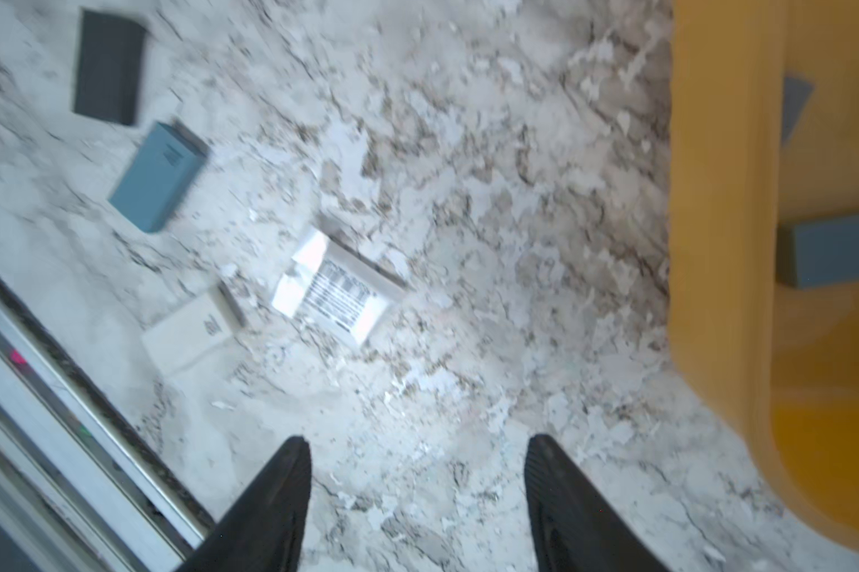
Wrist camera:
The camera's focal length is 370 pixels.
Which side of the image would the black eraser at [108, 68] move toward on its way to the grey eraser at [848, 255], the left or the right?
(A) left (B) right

B

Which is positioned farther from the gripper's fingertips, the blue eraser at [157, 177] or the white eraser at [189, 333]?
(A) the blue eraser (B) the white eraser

A

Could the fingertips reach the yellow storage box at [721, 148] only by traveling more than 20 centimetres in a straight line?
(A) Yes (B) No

B

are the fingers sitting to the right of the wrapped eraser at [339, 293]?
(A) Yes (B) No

A

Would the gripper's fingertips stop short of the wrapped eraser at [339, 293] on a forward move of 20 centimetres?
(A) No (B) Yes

A

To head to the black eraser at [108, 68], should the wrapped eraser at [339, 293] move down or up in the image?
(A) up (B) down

A

